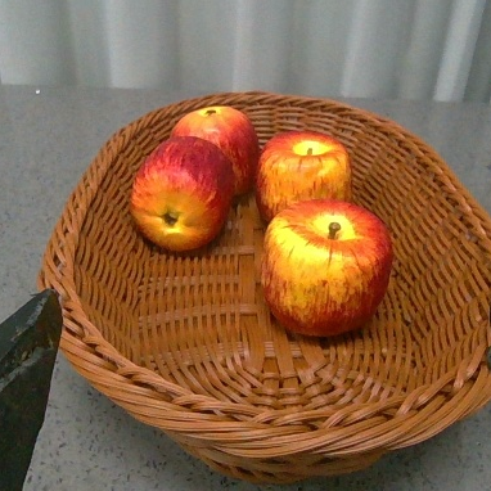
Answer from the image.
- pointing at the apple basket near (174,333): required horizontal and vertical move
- Shift it 3.4 centimeters left and 13.8 centimeters down.
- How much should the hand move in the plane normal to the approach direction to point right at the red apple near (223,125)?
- It's 0.7 centimeters left and 7.6 centimeters down.
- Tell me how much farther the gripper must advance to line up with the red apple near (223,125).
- It's 26.8 centimeters.
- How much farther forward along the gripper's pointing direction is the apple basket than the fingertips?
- Roughly 12.5 centimeters.
